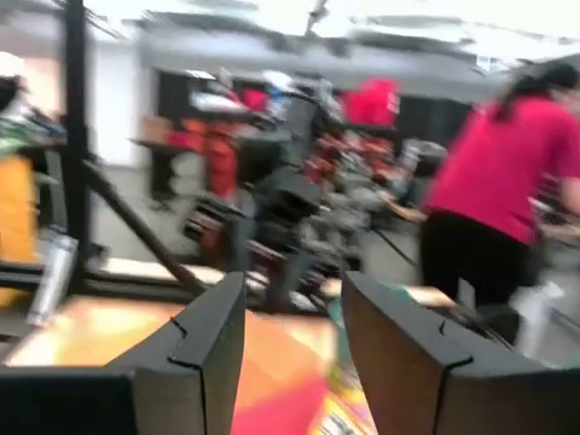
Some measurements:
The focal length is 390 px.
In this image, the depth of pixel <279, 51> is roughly 4.33 m.
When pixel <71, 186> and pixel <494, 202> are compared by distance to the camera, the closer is pixel <71, 186>.
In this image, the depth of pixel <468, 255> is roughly 1.38 m.
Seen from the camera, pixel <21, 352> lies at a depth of 0.49 m.
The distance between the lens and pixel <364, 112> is 2.25 m.
